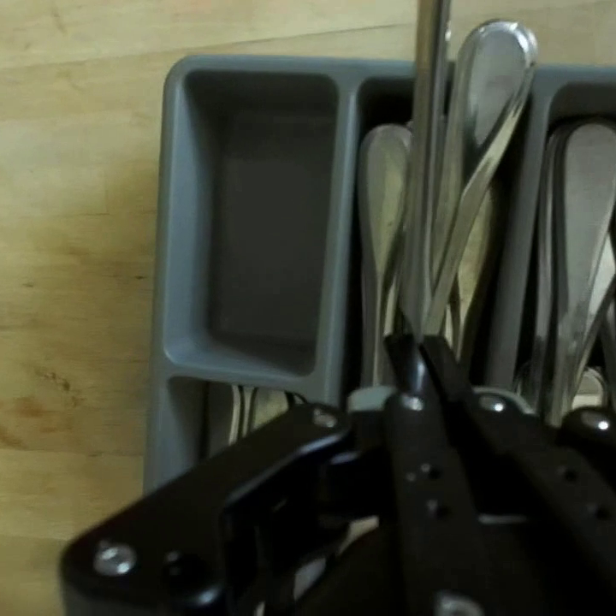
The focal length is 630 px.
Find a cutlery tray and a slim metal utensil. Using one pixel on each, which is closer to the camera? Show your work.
Cutlery tray: at (269, 116), depth ≈ 25.9 cm
Slim metal utensil: at (386, 144), depth ≈ 22.4 cm
Depths: 22.4 < 25.9
Closer: slim metal utensil
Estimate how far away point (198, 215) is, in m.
0.256
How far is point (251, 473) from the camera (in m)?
0.104
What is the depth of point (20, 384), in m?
0.311
